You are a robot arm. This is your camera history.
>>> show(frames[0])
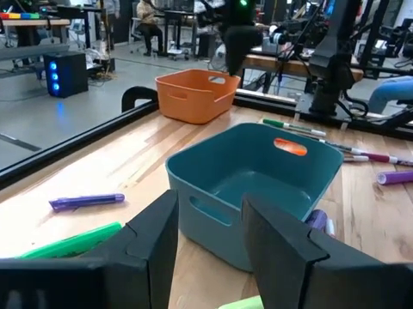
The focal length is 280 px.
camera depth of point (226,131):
38.8 cm
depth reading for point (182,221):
29.2 cm
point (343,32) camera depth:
62.2 cm
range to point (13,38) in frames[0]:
342.6 cm
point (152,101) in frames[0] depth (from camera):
67.9 cm
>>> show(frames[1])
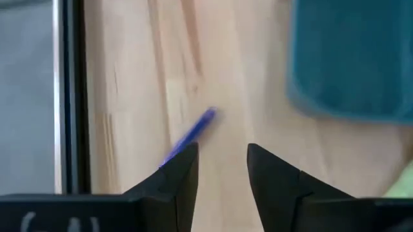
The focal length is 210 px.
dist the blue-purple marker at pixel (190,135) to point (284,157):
9.7 cm
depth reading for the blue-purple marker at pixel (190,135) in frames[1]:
21.8 cm
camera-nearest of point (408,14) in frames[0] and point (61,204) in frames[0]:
point (61,204) in frames[0]
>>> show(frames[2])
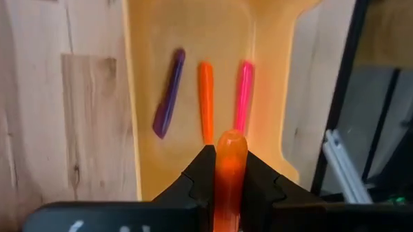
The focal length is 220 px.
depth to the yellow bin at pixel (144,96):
21.6 cm
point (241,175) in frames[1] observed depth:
21.1 cm
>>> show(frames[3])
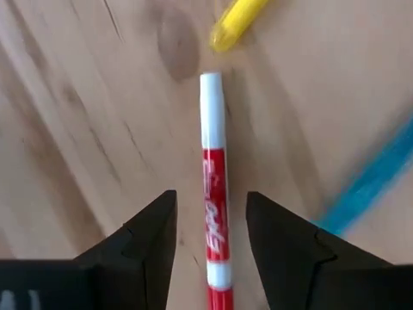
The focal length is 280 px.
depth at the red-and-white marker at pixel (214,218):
11.4 cm
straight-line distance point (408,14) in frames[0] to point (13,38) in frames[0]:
447.0 cm
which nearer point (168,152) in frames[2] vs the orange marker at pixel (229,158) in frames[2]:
the orange marker at pixel (229,158) in frames[2]
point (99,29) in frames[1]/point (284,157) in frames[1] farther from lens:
point (99,29) in frames[1]
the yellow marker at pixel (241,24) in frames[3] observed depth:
10.8 cm
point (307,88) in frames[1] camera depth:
21.2 cm
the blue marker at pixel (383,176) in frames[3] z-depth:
11.7 cm
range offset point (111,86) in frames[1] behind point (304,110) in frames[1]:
3.2 cm
